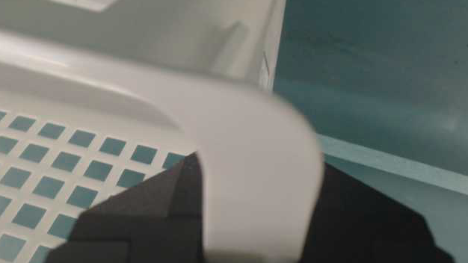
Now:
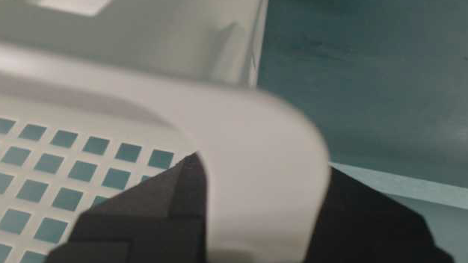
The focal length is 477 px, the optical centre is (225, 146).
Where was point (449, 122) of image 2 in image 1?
[437, 119]
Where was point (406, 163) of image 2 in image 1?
[399, 151]
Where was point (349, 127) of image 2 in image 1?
[355, 117]
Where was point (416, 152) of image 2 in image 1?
[408, 143]
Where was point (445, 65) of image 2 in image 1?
[436, 71]
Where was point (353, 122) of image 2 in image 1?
[359, 113]
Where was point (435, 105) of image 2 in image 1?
[426, 104]
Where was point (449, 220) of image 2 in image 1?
[432, 205]
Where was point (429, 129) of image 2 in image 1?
[420, 124]
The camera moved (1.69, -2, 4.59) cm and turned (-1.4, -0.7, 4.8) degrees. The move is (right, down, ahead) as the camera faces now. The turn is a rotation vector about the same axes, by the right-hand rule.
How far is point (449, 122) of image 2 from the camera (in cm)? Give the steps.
Match in image 1: (437, 119)
Lens distortion: small
With the camera's turn undone = (437, 119) rotated by (1.4, 0.7, -4.8) degrees = (441, 89)
Shift in y = 89 - 122 = -33 px
Pixels from centre = 89 - 146 = -57 px
Depth = (focal length · move down - pixels from centre · move ahead) / shift = (477 · (-2) - (-57) · 4.59) / (-33) = (-954 - (-261.63)) / (-33) = -692.37 / (-33) = 21.0 cm
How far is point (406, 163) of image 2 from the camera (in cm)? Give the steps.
Match in image 1: (399, 151)
Lens distortion: small
With the camera's turn undone = (399, 151) rotated by (1.4, 0.7, -4.8) degrees = (405, 124)
Shift in y = 124 - 163 = -39 px
Pixels from centre = 124 - 146 = -22 px
Depth = (focal length · move down - pixels from centre · move ahead) / shift = (477 · (-2) - (-22) · 4.59) / (-39) = (-954 - (-100.98)) / (-39) = -853.02 / (-39) = 21.9 cm
